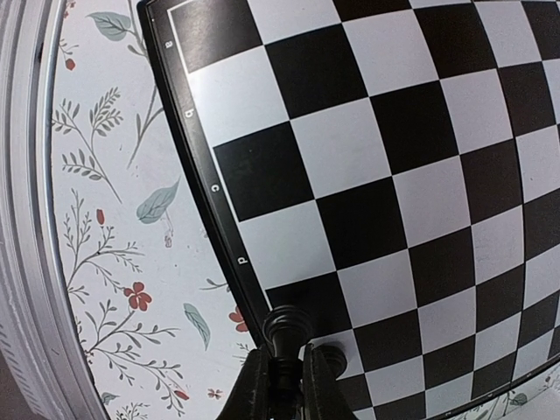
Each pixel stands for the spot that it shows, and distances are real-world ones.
What's the as-the-crow-flies distance from the point at x=143, y=17 to the point at x=379, y=408?
0.232 m
Ranking the point at x=149, y=245 and the point at x=143, y=17 by distance from the camera, which comes out farther?
the point at x=149, y=245
How far does the point at x=379, y=408 lie from the point of view of this shot?
0.139 m
Guess how far the point at x=189, y=156 is from the lens.
0.113 m
I need to know which is nearer the camera, the point at x=360, y=17 or the point at x=201, y=293.
the point at x=360, y=17
